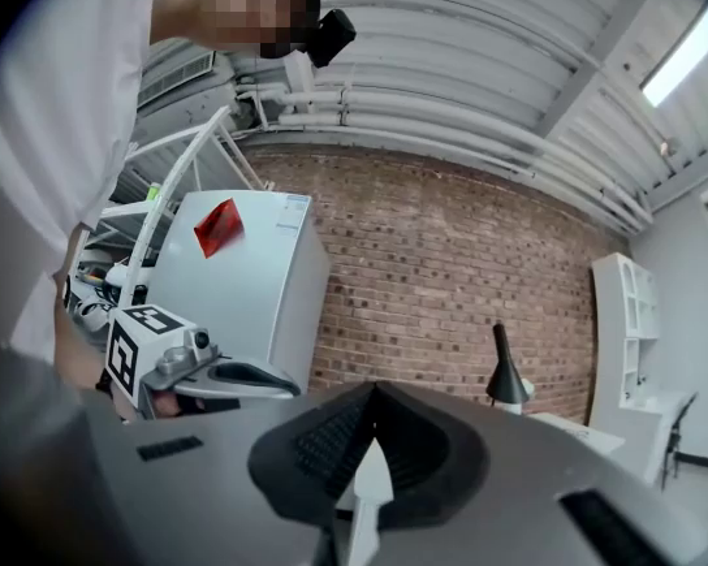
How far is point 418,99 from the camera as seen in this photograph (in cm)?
92.2

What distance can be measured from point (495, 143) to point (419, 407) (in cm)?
169.6

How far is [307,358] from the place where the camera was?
87.5 centimetres

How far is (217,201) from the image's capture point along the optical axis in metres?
0.567

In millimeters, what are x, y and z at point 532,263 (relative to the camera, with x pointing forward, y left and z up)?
(1076, -1283, 138)

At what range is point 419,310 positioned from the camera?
3.472 feet

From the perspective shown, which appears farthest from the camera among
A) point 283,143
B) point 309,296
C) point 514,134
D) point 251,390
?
point 283,143

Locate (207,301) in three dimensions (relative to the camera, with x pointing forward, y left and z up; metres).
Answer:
(0.484, 0.403, -0.051)

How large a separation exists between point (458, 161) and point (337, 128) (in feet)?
3.284

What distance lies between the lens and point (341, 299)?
1.102m

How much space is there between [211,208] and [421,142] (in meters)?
1.368

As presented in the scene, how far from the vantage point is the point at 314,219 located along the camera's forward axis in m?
1.240

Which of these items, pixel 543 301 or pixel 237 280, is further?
pixel 543 301

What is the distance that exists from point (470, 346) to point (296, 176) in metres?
1.650

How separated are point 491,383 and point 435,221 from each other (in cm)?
100.5

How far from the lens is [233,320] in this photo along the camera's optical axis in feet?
1.540

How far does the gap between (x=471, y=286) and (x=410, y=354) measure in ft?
1.824

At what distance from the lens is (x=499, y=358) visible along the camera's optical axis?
21.35 inches

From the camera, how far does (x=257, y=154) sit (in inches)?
57.44

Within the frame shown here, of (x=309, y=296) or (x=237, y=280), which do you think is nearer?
(x=237, y=280)

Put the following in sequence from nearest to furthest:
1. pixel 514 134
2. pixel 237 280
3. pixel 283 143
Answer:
1. pixel 237 280
2. pixel 514 134
3. pixel 283 143

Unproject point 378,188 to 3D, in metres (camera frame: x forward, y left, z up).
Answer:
(1.273, -0.157, 0.662)

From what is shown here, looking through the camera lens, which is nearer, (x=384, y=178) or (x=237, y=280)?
(x=237, y=280)
